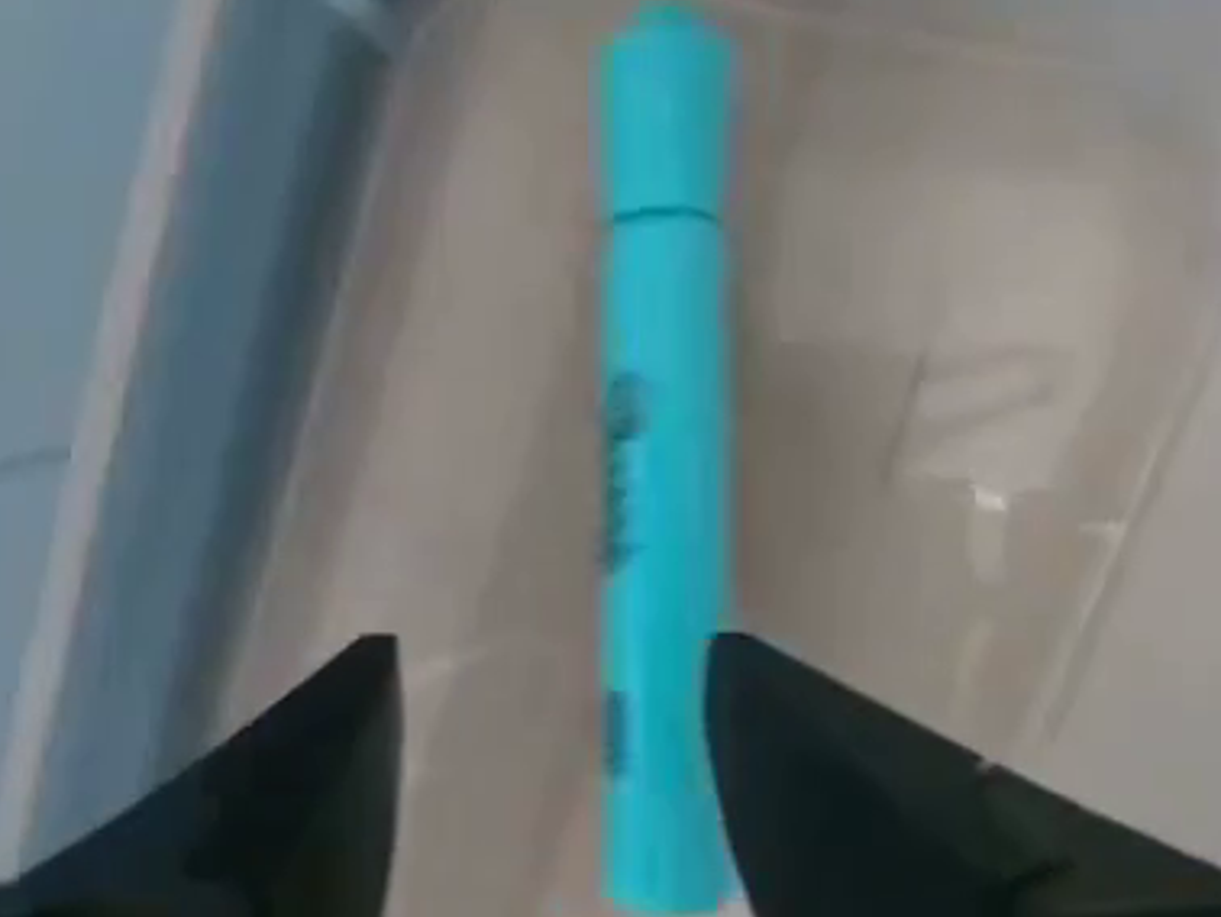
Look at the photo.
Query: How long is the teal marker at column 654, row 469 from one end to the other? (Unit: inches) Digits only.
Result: 4.4
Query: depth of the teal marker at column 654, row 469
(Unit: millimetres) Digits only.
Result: 123
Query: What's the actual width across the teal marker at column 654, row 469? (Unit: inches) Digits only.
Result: 0.6
